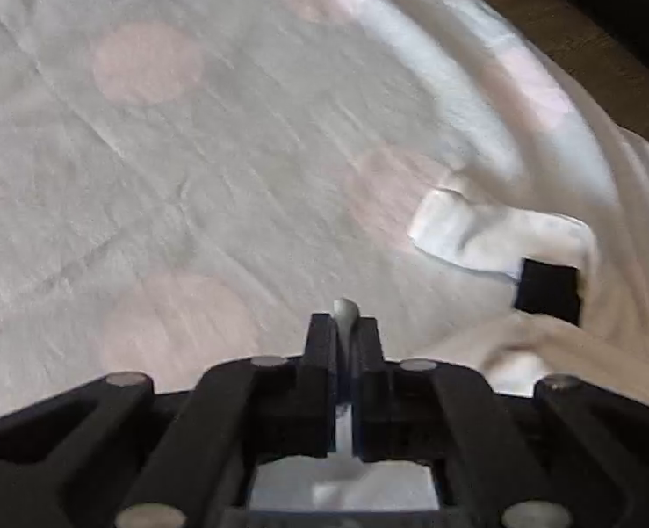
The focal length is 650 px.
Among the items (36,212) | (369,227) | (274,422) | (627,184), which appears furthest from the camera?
(627,184)

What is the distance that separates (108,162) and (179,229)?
0.195ft

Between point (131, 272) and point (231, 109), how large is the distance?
0.415ft

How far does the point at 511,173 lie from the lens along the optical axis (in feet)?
1.283

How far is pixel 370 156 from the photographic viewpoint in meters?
0.386

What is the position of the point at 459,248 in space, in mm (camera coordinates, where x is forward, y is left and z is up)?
(340, -71, 8)

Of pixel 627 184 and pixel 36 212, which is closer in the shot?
pixel 36 212

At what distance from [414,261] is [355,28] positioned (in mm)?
196

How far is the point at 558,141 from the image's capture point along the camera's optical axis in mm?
414

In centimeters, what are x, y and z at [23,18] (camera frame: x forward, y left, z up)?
(39.4, 20.9, 16.2)

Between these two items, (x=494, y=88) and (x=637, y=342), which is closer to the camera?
(x=637, y=342)

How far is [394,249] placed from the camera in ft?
1.158

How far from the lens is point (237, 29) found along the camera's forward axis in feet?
1.401

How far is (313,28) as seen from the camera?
1.448 feet

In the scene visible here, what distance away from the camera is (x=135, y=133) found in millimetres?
359

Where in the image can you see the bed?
(5, 40)

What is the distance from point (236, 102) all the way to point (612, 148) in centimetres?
25.5

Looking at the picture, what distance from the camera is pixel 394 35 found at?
0.448m
